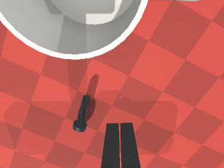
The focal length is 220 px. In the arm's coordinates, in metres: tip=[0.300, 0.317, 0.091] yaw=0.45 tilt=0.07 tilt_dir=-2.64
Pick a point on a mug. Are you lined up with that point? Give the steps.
Mug: pixel (78, 8)
Where the gripper would land: (123, 87)
Error right in the image ≈ -0.036 m
Error up in the image ≈ 0.076 m
Image right, in the arm's axes = (cos(yaw), sin(yaw)) = (cos(0.45), sin(0.45)) = (0.900, 0.435)
Image up, in the arm's axes = (-sin(yaw), cos(yaw)) = (-0.435, 0.900)
Move = error right × image right + error up × image up = -0.036 × (0.900, 0.435) + 0.076 × (-0.435, 0.900) = (-0.065, 0.053) m
New position = tip + move = (0.300, 0.317) + (-0.065, 0.053) = (0.235, 0.370) m
Distance to move = √((-0.065)² + 0.053²) = 0.084 m
Lined up (within 0.02 m)? 0.084 ≥ 0.02, so no
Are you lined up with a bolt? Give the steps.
Bolt: pixel (80, 123)
Where the gripper would land: (123, 87)
Error right in the image ≈ -0.046 m
Error up in the image ≈ -0.039 m
Image right, in the arm's axes = (cos(yaw), sin(yaw)) = (cos(0.45), sin(0.45)) = (0.900, 0.435)
Image up, in the arm's axes = (-sin(yaw), cos(yaw)) = (-0.435, 0.900)
Move = error right × image right + error up × image up = -0.046 × (0.900, 0.435) + (-0.039) × (-0.435, 0.900) = (-0.024, -0.055) m
New position = tip + move = (0.300, 0.317) + (-0.024, -0.055) = (0.276, 0.262) m
Distance to move = √((-0.024)² + (-0.055)²) = 0.060 m
Lined up (within 0.02 m)? 0.060 ≥ 0.02, so no
